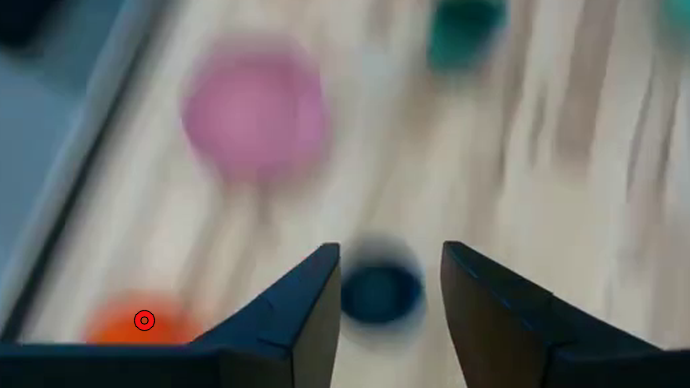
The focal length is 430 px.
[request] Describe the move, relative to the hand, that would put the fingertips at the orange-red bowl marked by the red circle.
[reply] 8.9in to the left, 9.1in down and 11.2in forward
